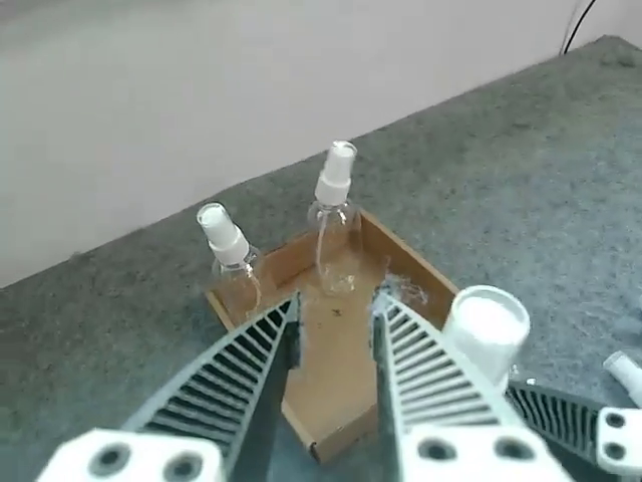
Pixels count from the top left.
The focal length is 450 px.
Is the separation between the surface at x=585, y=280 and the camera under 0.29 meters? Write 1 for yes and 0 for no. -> 0
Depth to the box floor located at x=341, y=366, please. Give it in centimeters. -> Close to 35.0 centimeters.
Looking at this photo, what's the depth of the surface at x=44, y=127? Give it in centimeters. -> Somewhere near 38.6 centimeters.
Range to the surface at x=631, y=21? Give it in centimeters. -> 64.3 centimeters or so.
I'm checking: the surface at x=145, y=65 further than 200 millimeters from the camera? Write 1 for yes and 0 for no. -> 1
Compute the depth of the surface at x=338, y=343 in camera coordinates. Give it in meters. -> Approximately 0.363 meters.
